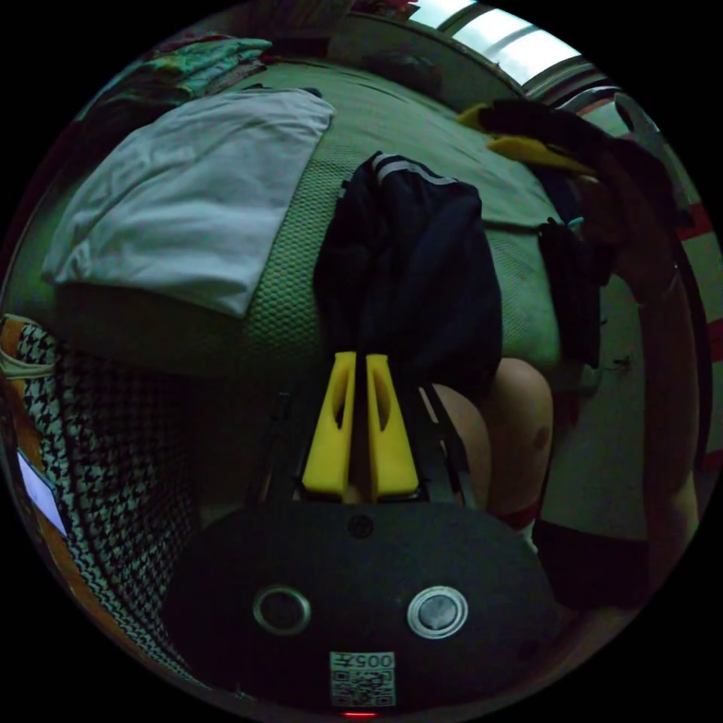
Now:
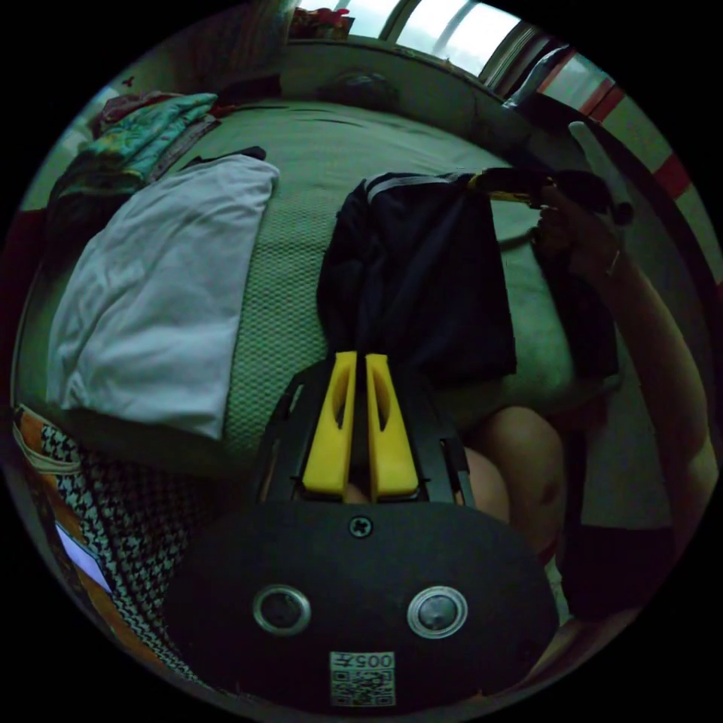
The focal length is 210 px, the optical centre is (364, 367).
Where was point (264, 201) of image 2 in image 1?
[323, 129]
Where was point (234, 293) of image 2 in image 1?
[286, 189]
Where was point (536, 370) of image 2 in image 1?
[530, 334]
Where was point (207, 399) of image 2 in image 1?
[241, 270]
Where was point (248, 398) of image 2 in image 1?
[282, 280]
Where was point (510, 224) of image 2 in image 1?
[522, 215]
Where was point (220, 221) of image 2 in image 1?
[283, 131]
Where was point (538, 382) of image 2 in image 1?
[530, 345]
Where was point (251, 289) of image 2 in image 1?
[301, 192]
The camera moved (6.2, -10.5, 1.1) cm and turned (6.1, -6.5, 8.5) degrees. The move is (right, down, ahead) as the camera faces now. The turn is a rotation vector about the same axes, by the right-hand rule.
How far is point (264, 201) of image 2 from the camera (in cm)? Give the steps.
Match in image 1: (323, 129)
Lens distortion: too large to triangulate
Estimated depth ≈ 26.5 cm
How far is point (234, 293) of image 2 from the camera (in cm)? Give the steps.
Match in image 1: (286, 189)
Lens distortion: too large to triangulate
Estimated depth ≈ 24.9 cm
